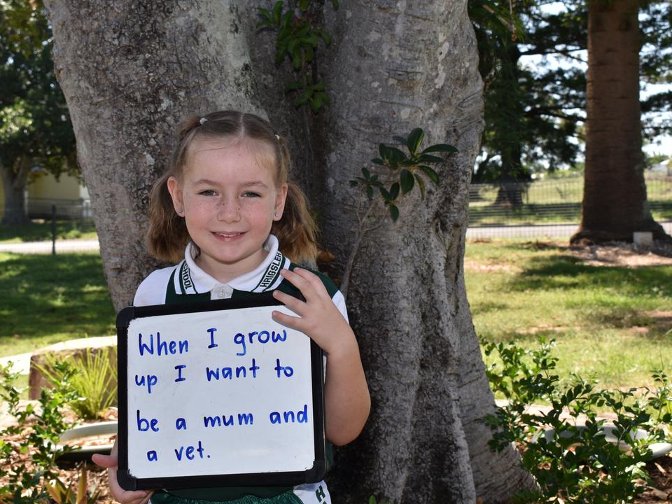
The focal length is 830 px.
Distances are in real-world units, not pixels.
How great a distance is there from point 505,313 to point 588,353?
231 centimetres

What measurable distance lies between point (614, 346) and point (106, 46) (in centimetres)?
578

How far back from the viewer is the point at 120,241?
287 centimetres

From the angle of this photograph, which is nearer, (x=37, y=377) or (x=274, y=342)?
(x=274, y=342)

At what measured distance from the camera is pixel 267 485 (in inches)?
80.8

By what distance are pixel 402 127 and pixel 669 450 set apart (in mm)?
2257

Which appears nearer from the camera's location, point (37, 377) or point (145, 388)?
point (145, 388)

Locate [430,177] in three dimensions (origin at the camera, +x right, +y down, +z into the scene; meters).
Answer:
(0.32, -0.25, 2.78)

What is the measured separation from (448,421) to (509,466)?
0.69 metres

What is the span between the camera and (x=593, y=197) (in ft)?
47.7

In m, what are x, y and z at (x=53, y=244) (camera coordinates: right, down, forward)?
(-6.88, -0.18, 20.10)

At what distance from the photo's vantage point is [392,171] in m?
2.91

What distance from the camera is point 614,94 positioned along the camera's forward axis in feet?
45.7

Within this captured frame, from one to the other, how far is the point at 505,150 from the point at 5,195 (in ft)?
108

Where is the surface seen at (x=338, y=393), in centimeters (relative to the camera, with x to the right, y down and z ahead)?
(1, 36, 212)

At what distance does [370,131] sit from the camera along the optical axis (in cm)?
300

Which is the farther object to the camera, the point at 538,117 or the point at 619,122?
the point at 538,117

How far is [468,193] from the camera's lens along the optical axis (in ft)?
11.4

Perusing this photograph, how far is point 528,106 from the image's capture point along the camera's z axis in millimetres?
26740

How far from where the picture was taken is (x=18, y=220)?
3202 cm

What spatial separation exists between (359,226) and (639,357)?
4.46 meters

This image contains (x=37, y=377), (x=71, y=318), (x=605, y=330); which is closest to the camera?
(x=37, y=377)

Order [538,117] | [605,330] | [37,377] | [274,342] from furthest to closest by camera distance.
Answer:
[538,117], [605,330], [37,377], [274,342]
